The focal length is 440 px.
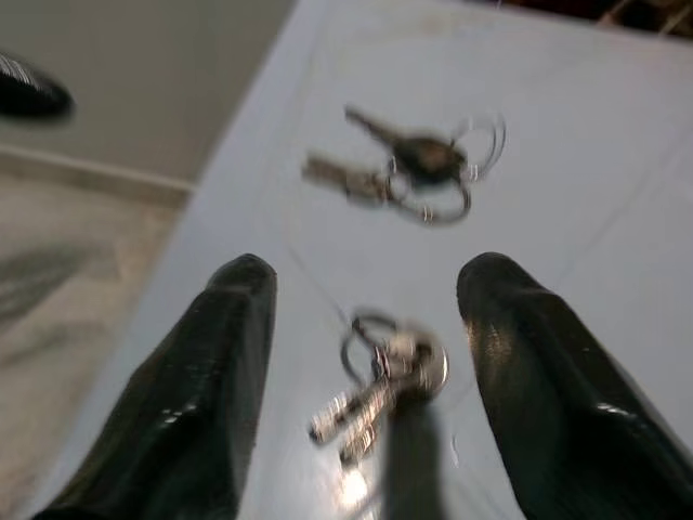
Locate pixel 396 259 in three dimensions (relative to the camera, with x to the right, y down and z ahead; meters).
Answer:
(0.020, 0.002, 0.169)

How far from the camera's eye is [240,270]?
0.295ft

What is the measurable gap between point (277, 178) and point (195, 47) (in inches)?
32.56

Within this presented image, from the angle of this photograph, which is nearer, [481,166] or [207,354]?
[207,354]

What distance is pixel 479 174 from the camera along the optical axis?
21.6 cm

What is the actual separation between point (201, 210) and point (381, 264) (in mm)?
75

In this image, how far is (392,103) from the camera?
0.257 meters

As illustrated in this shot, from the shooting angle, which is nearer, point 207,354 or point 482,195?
point 207,354

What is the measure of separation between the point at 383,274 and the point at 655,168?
19.2 centimetres

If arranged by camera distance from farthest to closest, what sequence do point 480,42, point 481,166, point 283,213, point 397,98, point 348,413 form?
point 480,42, point 397,98, point 481,166, point 283,213, point 348,413

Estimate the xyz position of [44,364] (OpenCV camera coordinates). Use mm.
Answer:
(-597, 218, 856)

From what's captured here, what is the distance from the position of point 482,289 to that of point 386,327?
2.40 inches

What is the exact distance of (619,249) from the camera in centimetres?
19.2

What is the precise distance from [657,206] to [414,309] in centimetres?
15.8

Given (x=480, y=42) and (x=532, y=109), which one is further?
(x=480, y=42)

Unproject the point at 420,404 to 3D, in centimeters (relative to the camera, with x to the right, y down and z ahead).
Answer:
(2.2, 4.4, 12.7)

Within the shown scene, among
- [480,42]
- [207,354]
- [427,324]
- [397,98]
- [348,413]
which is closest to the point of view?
[207,354]

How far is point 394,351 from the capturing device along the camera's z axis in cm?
13.9

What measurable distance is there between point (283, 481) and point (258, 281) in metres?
0.056

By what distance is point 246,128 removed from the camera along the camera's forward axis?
0.718ft

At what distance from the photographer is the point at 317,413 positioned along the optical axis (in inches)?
4.80

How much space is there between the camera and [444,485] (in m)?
0.113

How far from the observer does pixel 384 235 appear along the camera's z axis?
17.7 cm
